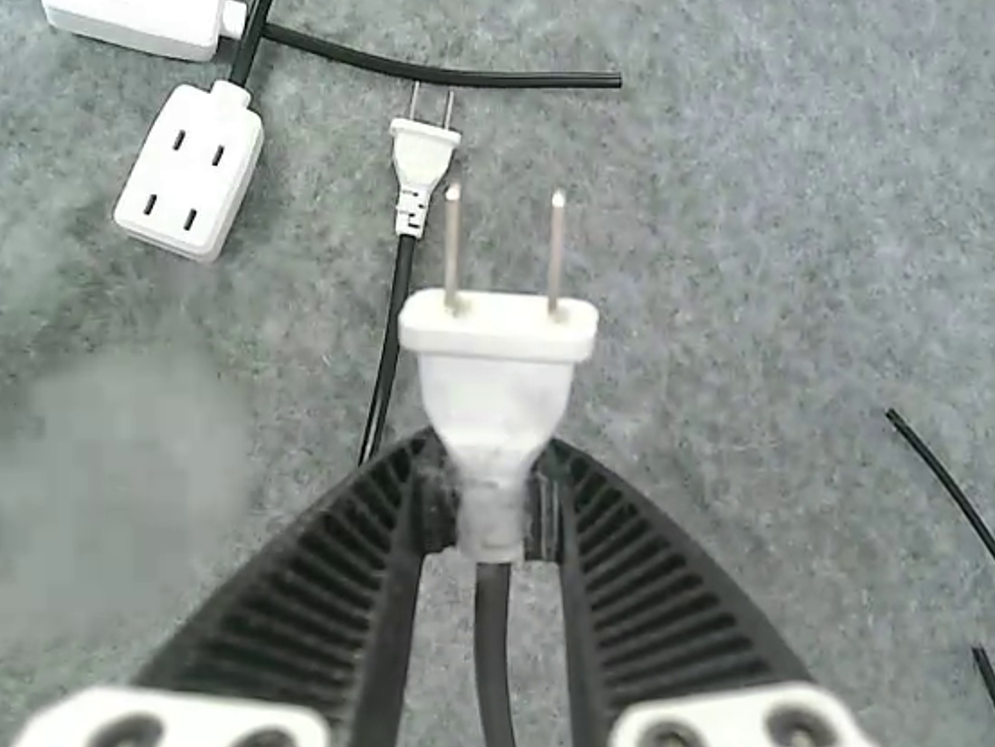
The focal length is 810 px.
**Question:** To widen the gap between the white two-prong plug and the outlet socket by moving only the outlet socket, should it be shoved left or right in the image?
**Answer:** left

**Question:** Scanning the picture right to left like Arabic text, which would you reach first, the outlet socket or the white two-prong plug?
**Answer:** the white two-prong plug

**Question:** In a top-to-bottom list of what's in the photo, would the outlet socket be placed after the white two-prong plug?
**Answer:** no

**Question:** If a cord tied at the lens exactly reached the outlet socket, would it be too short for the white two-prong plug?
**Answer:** no

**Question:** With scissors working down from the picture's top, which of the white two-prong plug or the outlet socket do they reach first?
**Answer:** the outlet socket

